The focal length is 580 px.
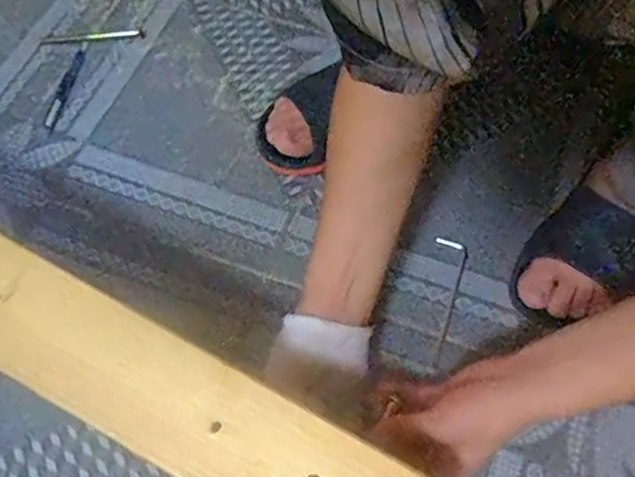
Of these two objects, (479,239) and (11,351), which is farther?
(479,239)

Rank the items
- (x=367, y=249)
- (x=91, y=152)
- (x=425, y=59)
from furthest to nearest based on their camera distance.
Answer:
(x=91, y=152)
(x=367, y=249)
(x=425, y=59)

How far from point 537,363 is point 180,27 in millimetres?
528

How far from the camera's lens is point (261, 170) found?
0.580 metres

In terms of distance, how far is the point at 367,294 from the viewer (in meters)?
0.440

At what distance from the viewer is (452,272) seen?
0.537m

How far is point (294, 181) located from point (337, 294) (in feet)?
0.563

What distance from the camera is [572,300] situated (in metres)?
0.495

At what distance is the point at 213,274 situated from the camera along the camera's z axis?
1.774 ft

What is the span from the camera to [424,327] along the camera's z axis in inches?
20.29

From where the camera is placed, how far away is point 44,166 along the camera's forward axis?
58.3cm

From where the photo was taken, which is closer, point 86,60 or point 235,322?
point 235,322

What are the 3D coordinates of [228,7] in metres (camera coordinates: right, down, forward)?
(-0.105, -0.272, 0.687)

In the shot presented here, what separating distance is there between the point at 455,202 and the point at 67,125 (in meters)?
0.404

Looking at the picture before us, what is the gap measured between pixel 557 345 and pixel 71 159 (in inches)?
18.90

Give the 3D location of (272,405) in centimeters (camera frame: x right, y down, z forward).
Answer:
(-2.7, 9.9, 34.6)

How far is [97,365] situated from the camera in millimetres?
355

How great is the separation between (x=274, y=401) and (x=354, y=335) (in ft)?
0.369

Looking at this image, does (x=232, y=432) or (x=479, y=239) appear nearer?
(x=232, y=432)

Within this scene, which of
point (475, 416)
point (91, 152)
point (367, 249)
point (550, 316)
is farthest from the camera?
point (91, 152)

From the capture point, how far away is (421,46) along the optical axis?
1.080 feet

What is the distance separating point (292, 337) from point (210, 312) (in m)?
0.114

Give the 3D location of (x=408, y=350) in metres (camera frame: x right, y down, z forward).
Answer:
(0.079, 0.097, 0.505)
